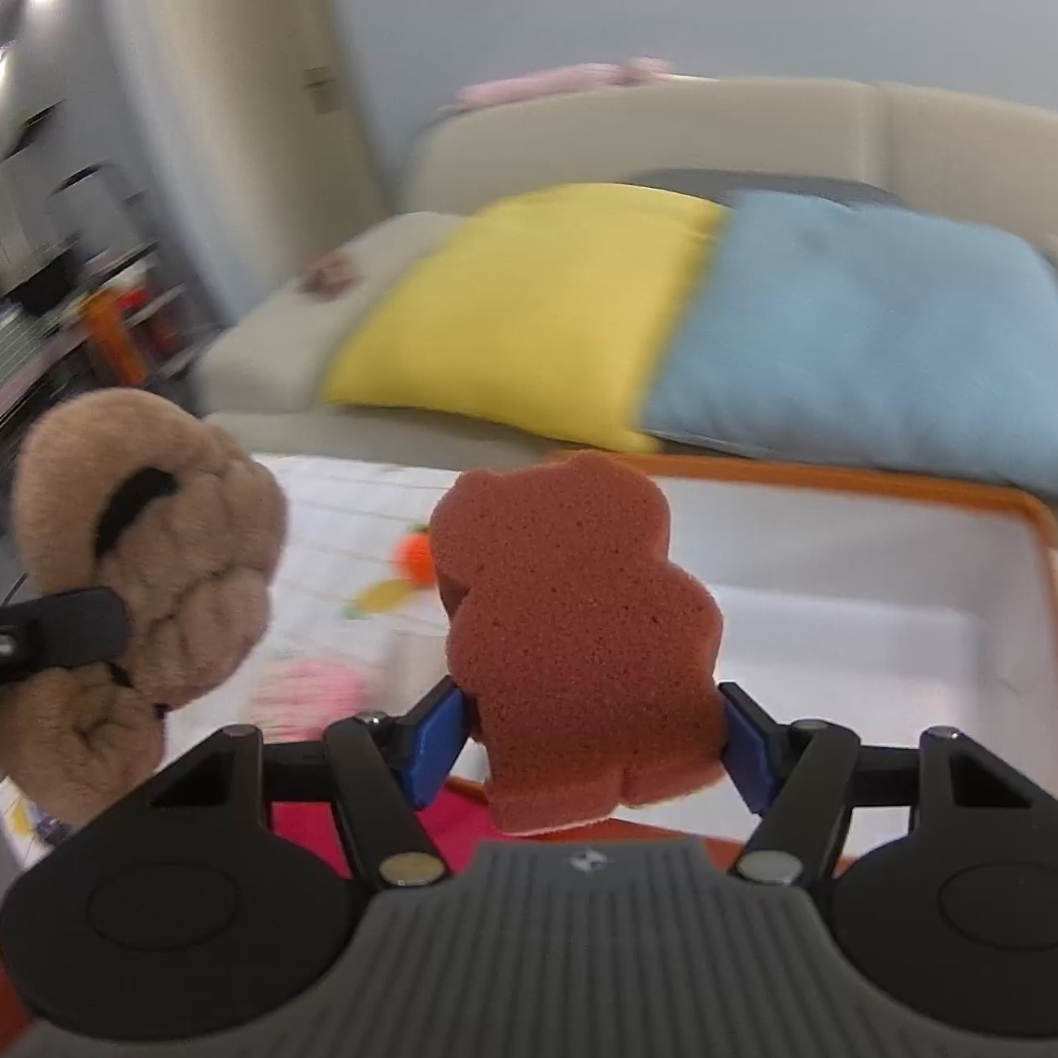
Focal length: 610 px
> I need the width of the bear-shaped brown sponge. (in inches) A rough figure will do.
2
> How do the open orange box and the bear-shaped brown sponge compare, which is closer to the camera?
bear-shaped brown sponge
